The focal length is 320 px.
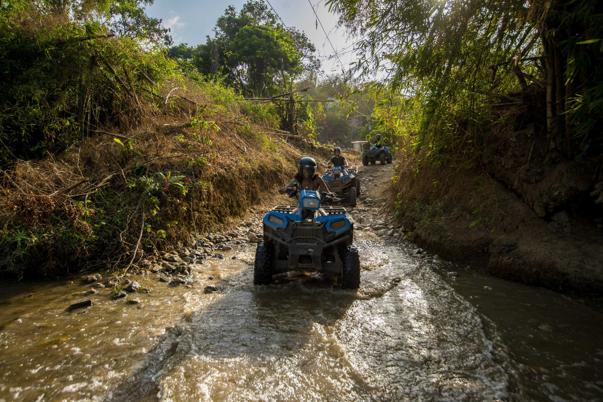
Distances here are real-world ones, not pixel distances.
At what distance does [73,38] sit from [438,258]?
7323mm

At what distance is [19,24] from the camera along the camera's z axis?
17.0ft

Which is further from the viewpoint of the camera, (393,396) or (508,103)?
(508,103)

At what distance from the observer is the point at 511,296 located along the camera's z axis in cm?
412

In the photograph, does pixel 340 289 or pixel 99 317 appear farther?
pixel 340 289

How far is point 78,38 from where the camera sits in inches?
208

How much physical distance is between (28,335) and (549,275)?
239 inches

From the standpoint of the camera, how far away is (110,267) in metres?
4.64

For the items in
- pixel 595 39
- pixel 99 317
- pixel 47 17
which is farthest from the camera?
pixel 47 17

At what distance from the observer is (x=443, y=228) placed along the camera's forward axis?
615 cm

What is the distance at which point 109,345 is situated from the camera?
295 centimetres

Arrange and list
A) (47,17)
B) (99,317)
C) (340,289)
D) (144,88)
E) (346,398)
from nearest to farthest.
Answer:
(346,398) < (99,317) < (340,289) < (47,17) < (144,88)

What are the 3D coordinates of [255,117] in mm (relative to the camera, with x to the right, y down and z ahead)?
(-1936, -3501, 13438)

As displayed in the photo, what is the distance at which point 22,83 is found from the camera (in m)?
5.01

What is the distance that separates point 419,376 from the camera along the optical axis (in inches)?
104

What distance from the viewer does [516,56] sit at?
17.0 ft

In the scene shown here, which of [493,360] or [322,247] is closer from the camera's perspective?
[493,360]

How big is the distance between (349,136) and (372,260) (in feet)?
120

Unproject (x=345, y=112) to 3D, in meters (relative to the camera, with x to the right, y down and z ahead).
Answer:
(5.83, -11.71, 42.16)

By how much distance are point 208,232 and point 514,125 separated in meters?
6.17

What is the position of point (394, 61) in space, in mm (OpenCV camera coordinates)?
(1524, -2283, 5234)

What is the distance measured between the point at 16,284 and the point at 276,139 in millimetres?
10481

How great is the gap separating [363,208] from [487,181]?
4.59 metres
